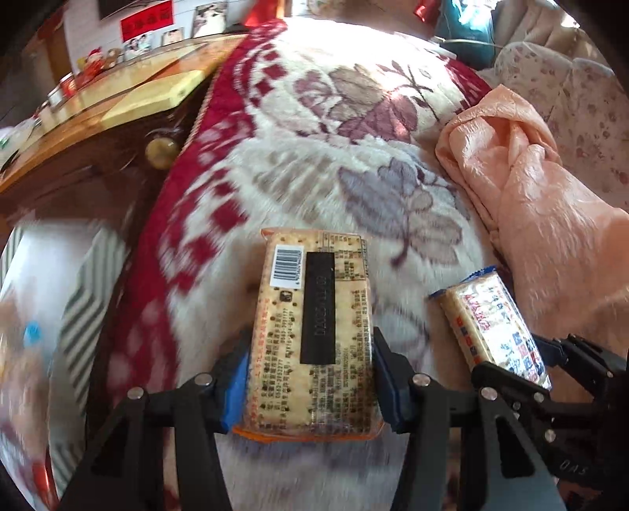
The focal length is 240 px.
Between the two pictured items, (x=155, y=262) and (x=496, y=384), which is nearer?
(x=496, y=384)

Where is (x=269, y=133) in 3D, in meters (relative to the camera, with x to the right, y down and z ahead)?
(-0.047, -0.158, 0.242)

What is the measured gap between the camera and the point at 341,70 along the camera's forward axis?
0.783 ft

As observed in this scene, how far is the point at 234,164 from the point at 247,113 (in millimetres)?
115

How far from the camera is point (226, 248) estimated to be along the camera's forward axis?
0.521 feet

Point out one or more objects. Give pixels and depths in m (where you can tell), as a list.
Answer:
- floral blanket (353, 157): 0.218 m
- orange-edged cracker pack (315, 330): 0.104 m
- blue pack (495, 326): 0.124 m
- wooden table (118, 102)
- grey-and-white striped box (78, 283)

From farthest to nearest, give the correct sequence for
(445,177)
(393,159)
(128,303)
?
(445,177) → (393,159) → (128,303)

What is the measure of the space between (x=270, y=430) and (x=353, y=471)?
0.07m

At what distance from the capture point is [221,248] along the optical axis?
159mm

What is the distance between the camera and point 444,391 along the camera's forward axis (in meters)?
0.07

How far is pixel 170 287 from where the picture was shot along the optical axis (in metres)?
0.15

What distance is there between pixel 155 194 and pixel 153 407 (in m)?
0.21

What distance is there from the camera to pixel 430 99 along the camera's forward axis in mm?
250

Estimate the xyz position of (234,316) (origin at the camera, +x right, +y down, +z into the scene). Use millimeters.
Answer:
(-46, 28, 139)

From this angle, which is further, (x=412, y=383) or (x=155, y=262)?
(x=155, y=262)

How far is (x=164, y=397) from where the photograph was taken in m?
0.07

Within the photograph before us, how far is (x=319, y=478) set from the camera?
9.7cm

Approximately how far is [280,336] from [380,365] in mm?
44
